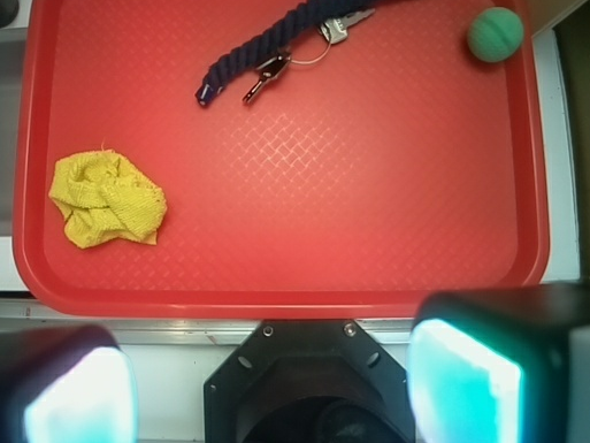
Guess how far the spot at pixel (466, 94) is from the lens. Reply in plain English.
From the viewpoint of this photo, the spot at pixel (466, 94) is 33.8 centimeters away.
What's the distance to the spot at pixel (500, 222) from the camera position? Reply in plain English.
The spot at pixel (500, 222) is at a depth of 33.1 centimeters.
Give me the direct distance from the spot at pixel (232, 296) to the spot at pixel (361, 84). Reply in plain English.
The spot at pixel (361, 84) lies at a distance from the spot at pixel (232, 296) of about 21.3 centimeters.
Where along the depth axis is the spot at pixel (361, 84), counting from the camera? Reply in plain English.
As far as I can tell, the spot at pixel (361, 84) is 33.2 centimeters from the camera.
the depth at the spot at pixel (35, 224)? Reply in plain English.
In camera coordinates, the spot at pixel (35, 224) has a depth of 29.9 centimeters.
